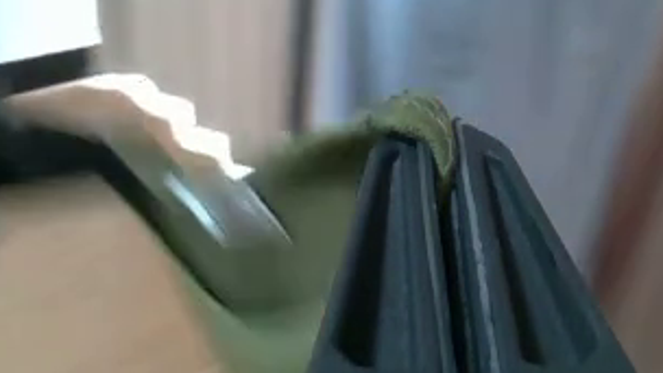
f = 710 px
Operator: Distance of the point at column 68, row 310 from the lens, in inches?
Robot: about 48.0 in
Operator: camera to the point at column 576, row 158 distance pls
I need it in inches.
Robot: about 28.8 in
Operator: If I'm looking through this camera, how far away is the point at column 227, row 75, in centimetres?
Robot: about 112.7 cm
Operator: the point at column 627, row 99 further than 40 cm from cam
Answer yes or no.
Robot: yes
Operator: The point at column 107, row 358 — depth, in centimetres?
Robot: about 113.8 cm
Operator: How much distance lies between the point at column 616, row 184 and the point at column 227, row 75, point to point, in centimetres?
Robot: about 63.9 cm
